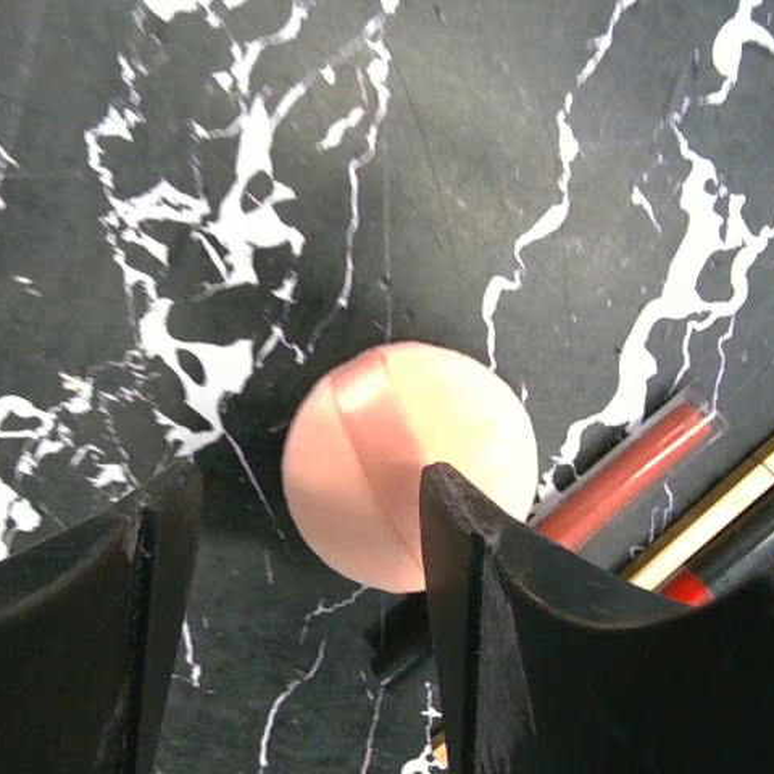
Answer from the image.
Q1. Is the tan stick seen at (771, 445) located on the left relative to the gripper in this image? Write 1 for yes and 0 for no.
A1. 0

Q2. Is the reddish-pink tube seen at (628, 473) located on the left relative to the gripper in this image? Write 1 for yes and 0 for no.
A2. 0

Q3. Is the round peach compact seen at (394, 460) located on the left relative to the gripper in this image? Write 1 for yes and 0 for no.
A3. 0

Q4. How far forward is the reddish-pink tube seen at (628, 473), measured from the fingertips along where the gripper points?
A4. The reddish-pink tube seen at (628, 473) is 0.007 m ahead.

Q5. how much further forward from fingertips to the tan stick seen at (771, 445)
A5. 0.013 m from the fingertips.

